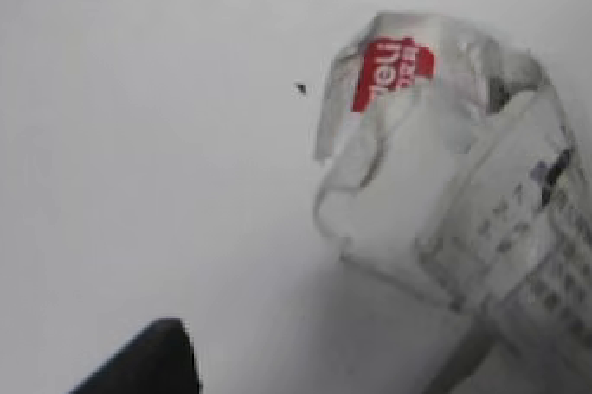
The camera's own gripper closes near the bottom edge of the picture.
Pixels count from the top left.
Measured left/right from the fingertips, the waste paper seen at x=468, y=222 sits 0.5in right.
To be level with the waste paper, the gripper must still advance 1.7in.
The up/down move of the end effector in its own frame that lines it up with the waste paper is 0.2in up.
